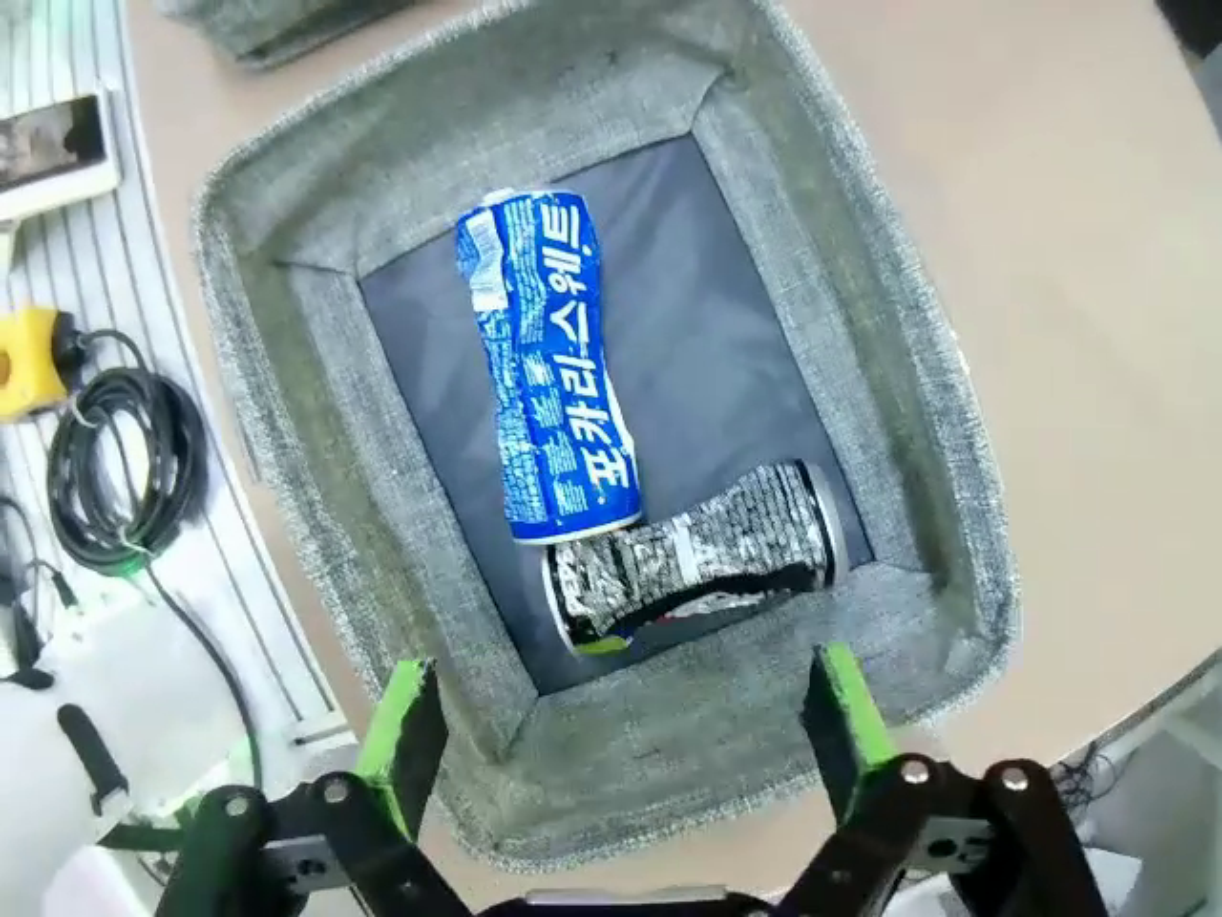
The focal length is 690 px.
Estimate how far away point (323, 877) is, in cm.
8.7
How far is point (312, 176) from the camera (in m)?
0.236
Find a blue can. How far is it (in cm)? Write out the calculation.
Location: (527, 247)
Endpoints: (516, 193), (582, 536)
Size in the image = √((582 − 516)² + (536 − 193)²) = 349 px
True size ≈ 12.9 cm
Distance = focal length × true size / size in the image = 690 × 12.9 / 349 = 25.5 cm
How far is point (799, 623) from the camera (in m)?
0.283
